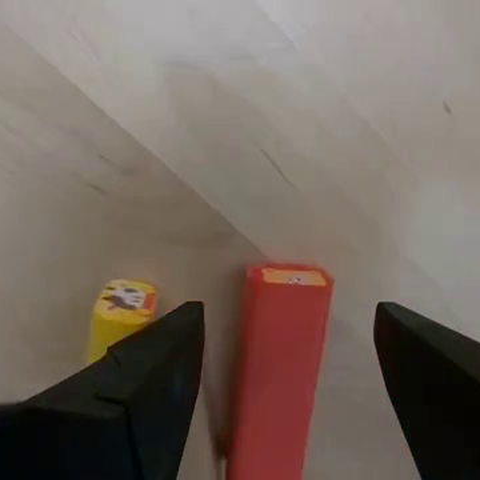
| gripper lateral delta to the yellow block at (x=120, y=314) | Left 46mm |
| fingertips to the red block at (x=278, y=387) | 36mm |
